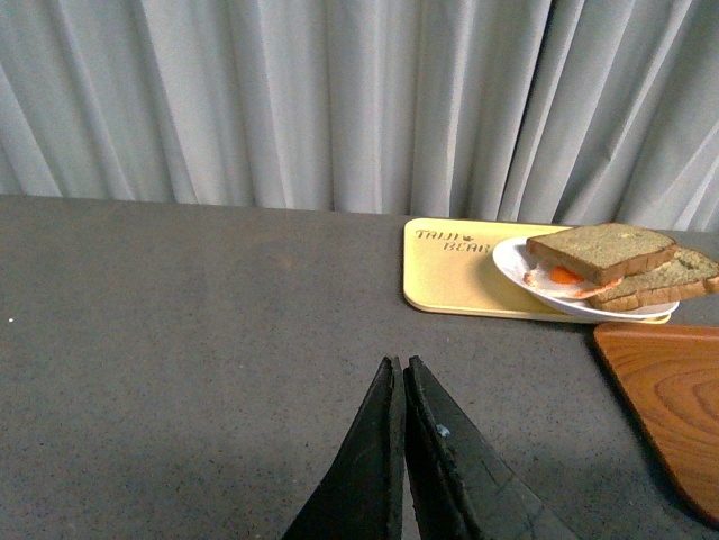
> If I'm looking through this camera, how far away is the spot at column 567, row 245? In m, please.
Somewhere near 0.518 m.
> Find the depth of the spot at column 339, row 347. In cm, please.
Looks like 45.7 cm.
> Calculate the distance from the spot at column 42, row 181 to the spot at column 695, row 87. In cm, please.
Looks like 99.3 cm.
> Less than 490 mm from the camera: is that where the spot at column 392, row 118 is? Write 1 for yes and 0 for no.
0
